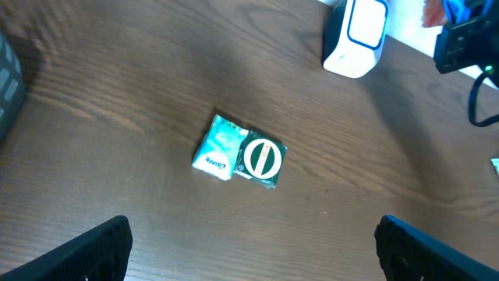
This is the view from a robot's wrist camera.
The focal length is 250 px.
[INFO] gripper lateral delta to the packet at (215, 158) (cm; positive means right): -4.7
